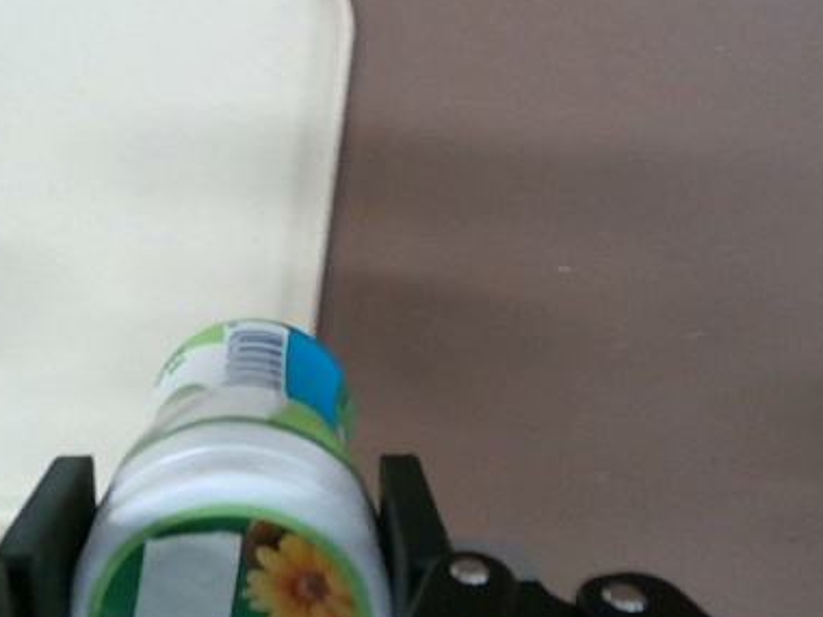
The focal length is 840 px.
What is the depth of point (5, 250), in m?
0.337
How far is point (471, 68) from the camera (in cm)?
33.0
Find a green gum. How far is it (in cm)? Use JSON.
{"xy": [232, 555], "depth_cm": 13.1}
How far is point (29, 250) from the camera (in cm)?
33.8
